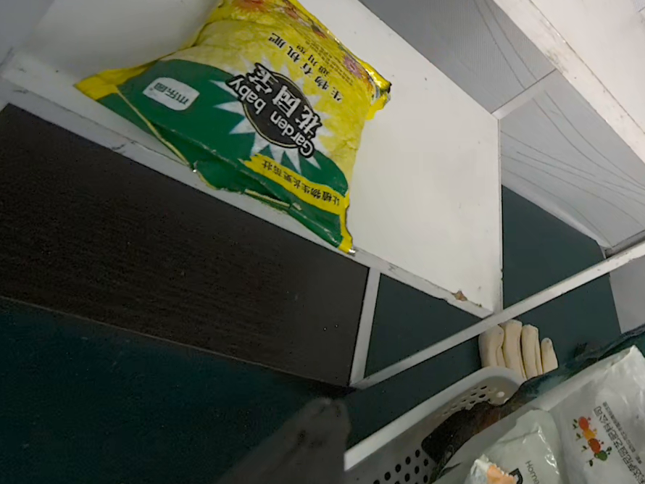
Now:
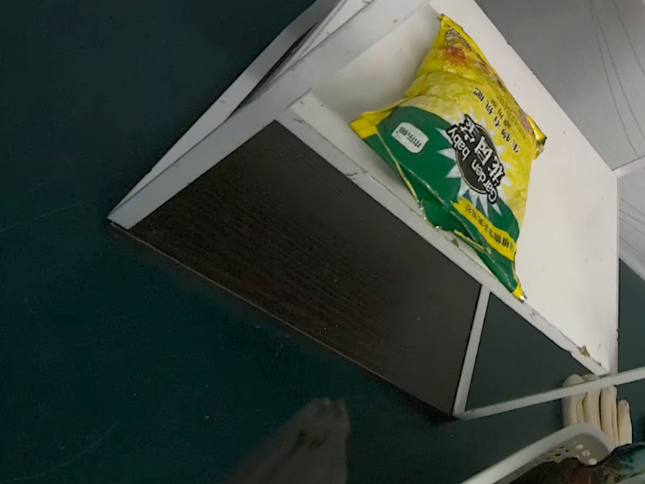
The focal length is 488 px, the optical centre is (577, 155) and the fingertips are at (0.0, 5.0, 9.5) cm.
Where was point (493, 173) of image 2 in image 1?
[304, 124]
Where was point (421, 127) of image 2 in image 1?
[188, 81]
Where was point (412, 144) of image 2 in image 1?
[174, 101]
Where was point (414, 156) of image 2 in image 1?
[179, 113]
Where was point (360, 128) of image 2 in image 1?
[91, 88]
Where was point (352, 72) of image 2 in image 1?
[98, 30]
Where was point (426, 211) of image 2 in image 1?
[203, 173]
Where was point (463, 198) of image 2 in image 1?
[260, 154]
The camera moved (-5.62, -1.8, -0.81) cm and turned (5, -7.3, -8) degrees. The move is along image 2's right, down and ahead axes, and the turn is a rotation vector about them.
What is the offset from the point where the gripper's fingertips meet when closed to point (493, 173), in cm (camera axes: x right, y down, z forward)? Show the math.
In image 1: (304, 124)
Lens distortion: small
With the camera's turn undone = (304, 124) rotated by (-5, 7.3, 8) degrees = (385, 136)
Shift in x = 385 - 493 = -108 px
Pixels from centre = 385 - 577 = -192 px
Depth = (focal length * move right - pixels from centre * move ahead) / shift = (488 * (-5.62) - (-192) * (-0.81)) / (-108) = (-2742.56 - 155.52) / (-108) = -2898.08 / (-108) = 26.8 cm
Right of the camera = (x - centre x) * depth / focal length = (493 - 577) * 26.8 / 488 = -4.6 cm
Down from the camera = (y - centre y) * depth / focal length = (173 - 155) * 26.8 / 488 = 1.0 cm
From the fingertips = (right, down, depth) - fingertips = (-4.6, 1.0, 26.8) - (0.0, 5.0, 9.5) = (-4.6, -4.0, 17.3) cm
Would closing now pinch that exact spot? no
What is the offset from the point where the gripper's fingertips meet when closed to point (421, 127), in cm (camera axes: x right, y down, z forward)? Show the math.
In image 1: (188, 81)
Lens distortion: small
With the camera's turn undone = (188, 81) rotated by (-5, 7.3, 8) degrees = (294, 84)
Shift in x = 294 - 421 = -127 px
Pixels from centre = 294 - 577 = -283 px
Depth = (focal length * move right - pixels from centre * move ahead) / shift = (488 * (-5.62) - (-283) * (-0.81)) / (-127) = (-2742.56 - 229.23) / (-127) = -2971.79 / (-127) = 23.4 cm
Right of the camera = (x - centre x) * depth / focal length = (421 - 577) * 23.4 / 488 = -7.5 cm
Down from the camera = (y - centre y) * depth / focal length = (127 - 155) * 23.4 / 488 = -1.3 cm
From the fingertips = (right, down, depth) - fingertips = (-7.5, -1.3, 23.4) - (0.0, 5.0, 9.5) = (-7.5, -6.3, 13.9) cm
Would closing now pinch that exact spot? no
